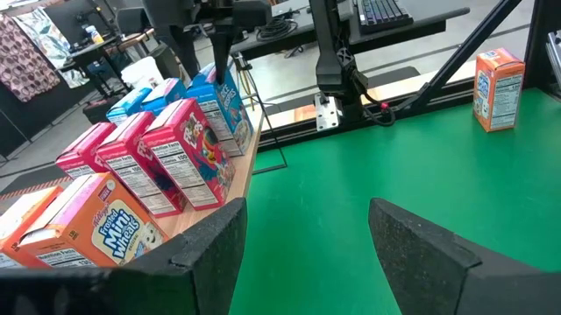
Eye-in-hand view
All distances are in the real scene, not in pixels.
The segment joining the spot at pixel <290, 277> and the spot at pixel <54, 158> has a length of 4.225m.
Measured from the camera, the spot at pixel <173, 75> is 3.908m away.
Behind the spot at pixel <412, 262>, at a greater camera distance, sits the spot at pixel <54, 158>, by 3.437m.
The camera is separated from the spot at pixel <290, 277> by 0.414m.
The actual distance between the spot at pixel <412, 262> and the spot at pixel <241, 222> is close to 0.053m.
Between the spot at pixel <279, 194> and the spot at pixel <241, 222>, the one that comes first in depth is the spot at pixel <241, 222>.
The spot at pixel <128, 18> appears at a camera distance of 0.342m.
